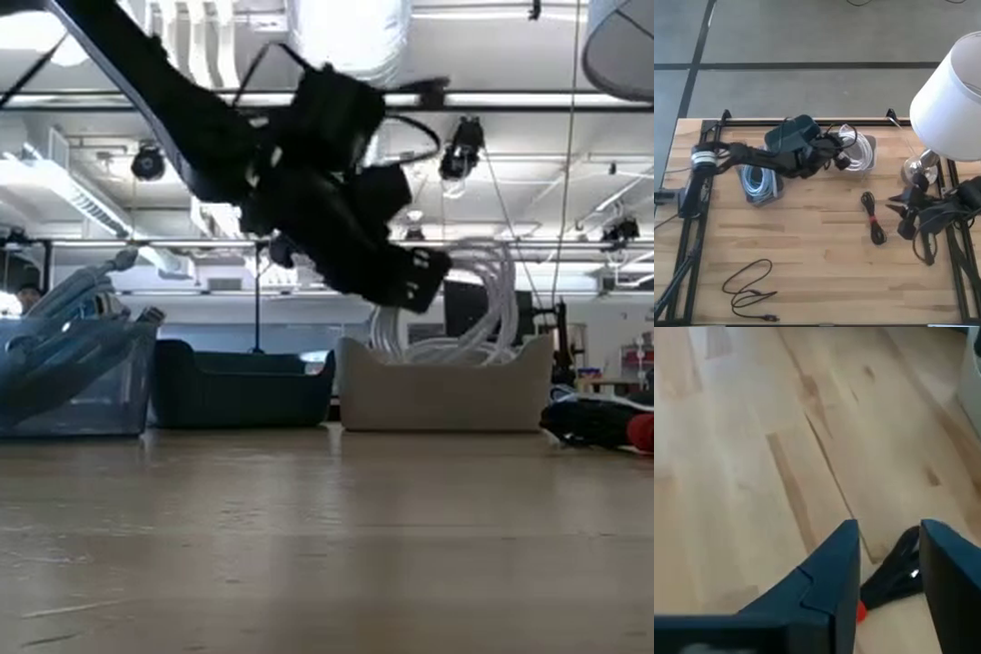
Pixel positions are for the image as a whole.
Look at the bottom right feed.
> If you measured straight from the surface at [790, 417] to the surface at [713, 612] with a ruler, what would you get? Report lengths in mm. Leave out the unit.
190
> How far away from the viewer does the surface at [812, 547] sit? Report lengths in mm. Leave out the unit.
299
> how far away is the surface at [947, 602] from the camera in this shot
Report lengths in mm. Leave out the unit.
86
